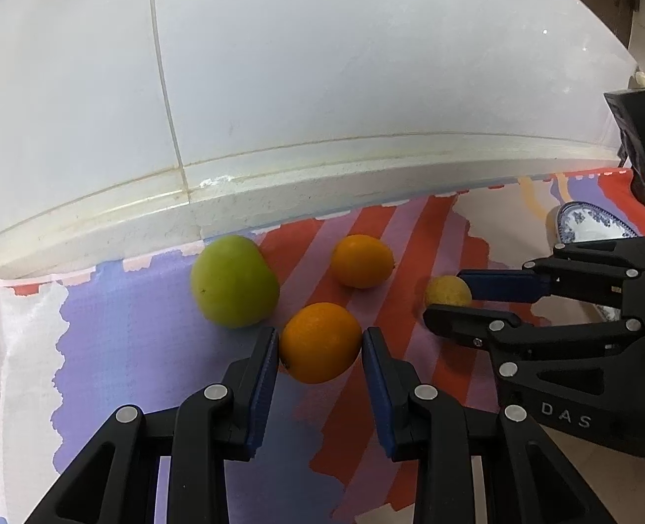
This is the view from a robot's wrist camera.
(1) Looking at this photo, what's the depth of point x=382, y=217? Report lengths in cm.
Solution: The depth is 23.1 centimetres.
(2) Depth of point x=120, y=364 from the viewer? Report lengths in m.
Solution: 0.160 metres or so.
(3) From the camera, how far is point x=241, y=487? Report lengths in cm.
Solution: About 12.1 centimetres from the camera.
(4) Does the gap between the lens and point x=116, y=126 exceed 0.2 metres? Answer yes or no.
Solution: no
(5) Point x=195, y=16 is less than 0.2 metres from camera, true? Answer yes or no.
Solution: yes
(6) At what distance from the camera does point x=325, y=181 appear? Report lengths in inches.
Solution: Roughly 7.8 inches.
